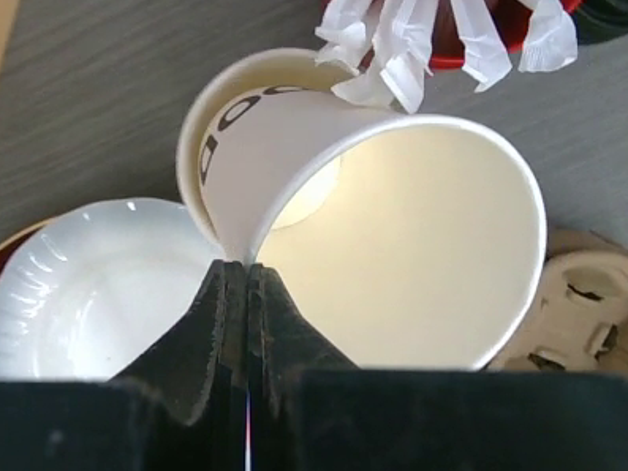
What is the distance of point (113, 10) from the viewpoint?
37.2 cm

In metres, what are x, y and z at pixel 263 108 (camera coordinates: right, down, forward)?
(-0.016, -0.039, 0.188)

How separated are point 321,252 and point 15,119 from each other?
26.8 cm

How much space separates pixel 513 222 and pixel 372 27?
72 millimetres

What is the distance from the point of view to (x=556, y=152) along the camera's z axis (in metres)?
0.38

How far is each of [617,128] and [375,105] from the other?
0.27m

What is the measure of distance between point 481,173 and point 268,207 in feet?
0.23

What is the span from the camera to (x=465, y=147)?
0.17 meters

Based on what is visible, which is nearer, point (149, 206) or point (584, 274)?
point (584, 274)

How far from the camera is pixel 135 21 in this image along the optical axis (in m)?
0.37

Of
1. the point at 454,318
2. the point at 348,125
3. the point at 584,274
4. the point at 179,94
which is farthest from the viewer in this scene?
the point at 179,94

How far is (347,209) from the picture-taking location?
230 millimetres

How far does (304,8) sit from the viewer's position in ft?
1.21

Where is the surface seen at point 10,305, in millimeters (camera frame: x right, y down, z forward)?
(-187, 44, 371)

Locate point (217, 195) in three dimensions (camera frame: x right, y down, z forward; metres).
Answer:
(-0.028, -0.012, 0.175)

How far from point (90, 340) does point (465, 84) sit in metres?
0.29

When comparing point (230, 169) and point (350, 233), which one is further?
point (350, 233)

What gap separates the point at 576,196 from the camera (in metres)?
0.39

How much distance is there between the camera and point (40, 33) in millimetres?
376

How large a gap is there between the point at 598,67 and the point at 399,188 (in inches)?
8.82

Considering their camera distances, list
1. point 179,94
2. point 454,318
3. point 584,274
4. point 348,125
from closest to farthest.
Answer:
point 348,125, point 454,318, point 584,274, point 179,94

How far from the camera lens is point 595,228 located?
0.39 meters

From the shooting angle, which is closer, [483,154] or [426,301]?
[483,154]
